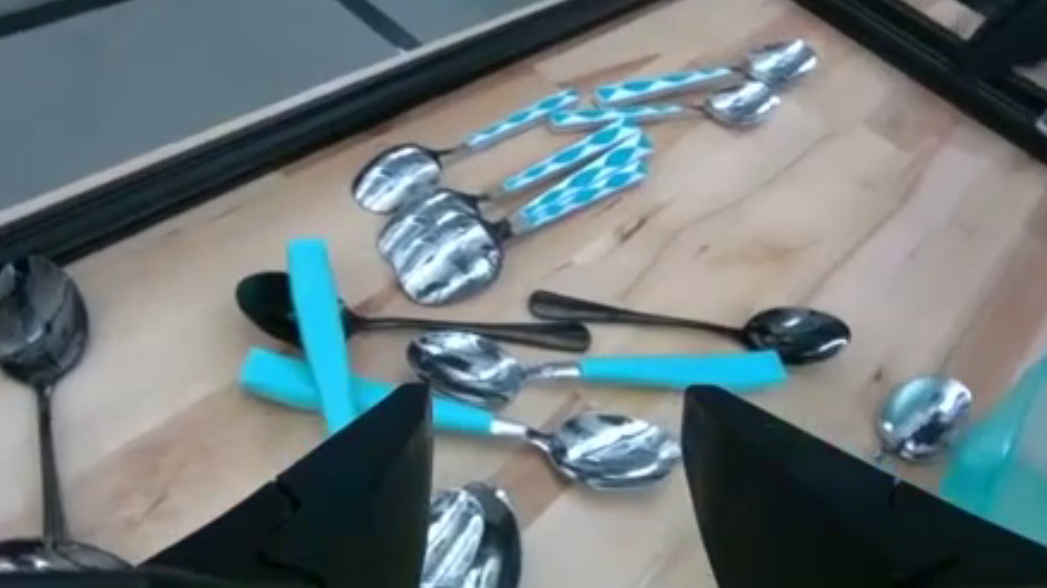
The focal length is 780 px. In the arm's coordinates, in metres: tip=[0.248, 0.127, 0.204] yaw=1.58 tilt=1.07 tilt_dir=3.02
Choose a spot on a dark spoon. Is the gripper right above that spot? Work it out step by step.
Dark spoon: at (266, 302)
Going straight down, the gripper lands: below the picture
Offset right in the picture ≈ -0.066 m
Offset up in the picture ≈ 0.157 m
Picture right, in the arm's axes = (cos(yaw), sin(yaw)) = (cos(1.58), sin(1.58)) = (-0.009, 1.000)
Picture up, in the arm's axes = (-sin(yaw), cos(yaw)) = (-1.000, -0.009)
Move = offset right · picture right + offset up · picture up = -0.066 · (-0.009, 1.000) + 0.157 · (-1.000, -0.009) = (-0.156, -0.067) m
Goal = tip + move = (0.248, 0.127) + (-0.156, -0.067) = (0.092, 0.060) m
Length of the move = √((-0.156)² + (-0.067)²) = 0.170 m
Lined up (within 0.02 m)? 0.170 ≥ 0.02, so no
